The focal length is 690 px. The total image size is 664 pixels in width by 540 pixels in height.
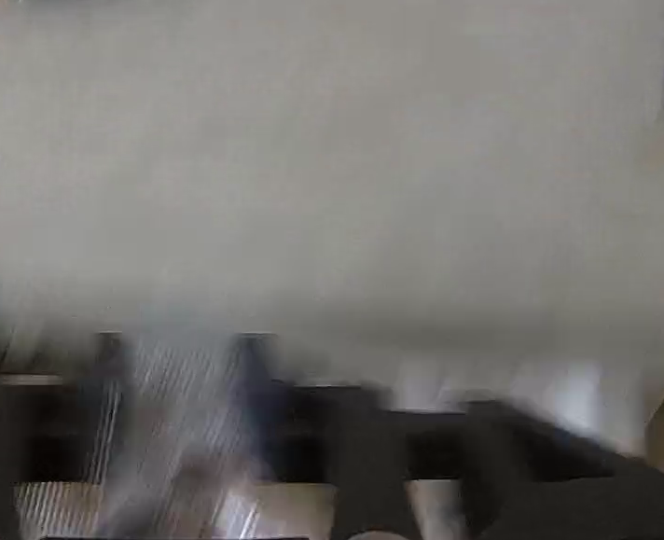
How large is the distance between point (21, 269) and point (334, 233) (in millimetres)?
100

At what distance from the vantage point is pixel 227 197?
0.717ft

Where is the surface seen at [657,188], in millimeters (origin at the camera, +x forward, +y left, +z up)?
(204, -105, 22)

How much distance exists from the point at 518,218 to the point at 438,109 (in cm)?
5.5

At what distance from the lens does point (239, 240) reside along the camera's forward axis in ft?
0.679

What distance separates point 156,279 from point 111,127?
7.7 cm

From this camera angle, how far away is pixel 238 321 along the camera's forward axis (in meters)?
0.204

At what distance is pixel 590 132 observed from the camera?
8.72 inches

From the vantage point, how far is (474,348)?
0.198 meters

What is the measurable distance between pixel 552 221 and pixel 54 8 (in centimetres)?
25.6

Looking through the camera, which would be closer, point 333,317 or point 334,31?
point 333,317

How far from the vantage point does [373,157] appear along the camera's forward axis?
0.732 feet

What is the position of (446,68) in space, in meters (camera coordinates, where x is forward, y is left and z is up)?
(0.249, -0.044, 0.073)

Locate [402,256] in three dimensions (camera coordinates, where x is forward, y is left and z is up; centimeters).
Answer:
(19.8, -2.0, 0.3)

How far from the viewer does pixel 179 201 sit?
0.219 metres

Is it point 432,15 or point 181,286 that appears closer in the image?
point 181,286

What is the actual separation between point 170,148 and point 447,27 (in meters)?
0.121

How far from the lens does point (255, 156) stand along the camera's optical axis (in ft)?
0.751

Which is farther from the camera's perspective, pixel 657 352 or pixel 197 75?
pixel 197 75

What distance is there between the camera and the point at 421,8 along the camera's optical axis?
27.4 cm
